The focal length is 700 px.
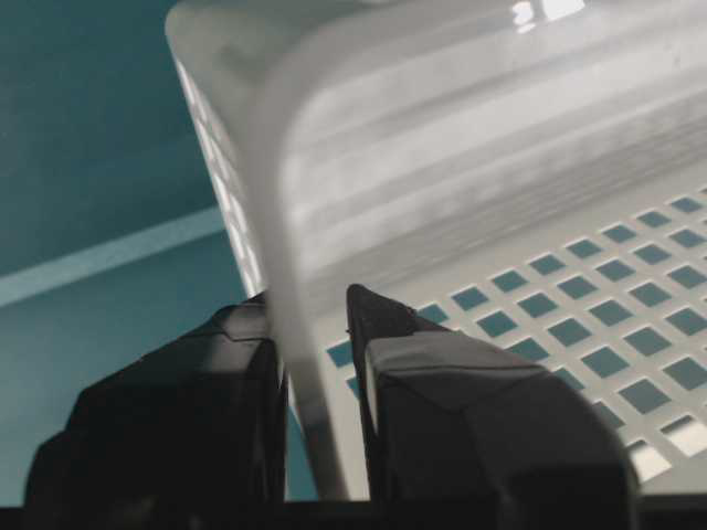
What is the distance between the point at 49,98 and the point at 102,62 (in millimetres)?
27

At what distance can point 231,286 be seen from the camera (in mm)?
362

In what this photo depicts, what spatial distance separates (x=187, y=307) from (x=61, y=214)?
77 millimetres

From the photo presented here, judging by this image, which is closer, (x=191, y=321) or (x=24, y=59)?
(x=24, y=59)

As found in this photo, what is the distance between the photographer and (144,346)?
35.5cm

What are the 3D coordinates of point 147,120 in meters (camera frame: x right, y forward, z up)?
(-0.087, 0.316, 0.063)

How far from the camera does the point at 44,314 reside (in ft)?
1.081

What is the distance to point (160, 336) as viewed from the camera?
0.356 metres

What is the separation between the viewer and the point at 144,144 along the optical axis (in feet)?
1.049

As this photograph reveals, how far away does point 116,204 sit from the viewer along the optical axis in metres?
0.325

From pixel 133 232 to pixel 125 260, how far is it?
0.014 m

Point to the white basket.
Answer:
(486, 199)

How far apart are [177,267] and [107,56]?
104 mm

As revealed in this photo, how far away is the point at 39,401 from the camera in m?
0.344

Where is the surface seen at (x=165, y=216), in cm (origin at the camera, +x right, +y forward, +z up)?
(-8.4, 33.6, 2.1)

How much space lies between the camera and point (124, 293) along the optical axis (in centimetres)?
34.1
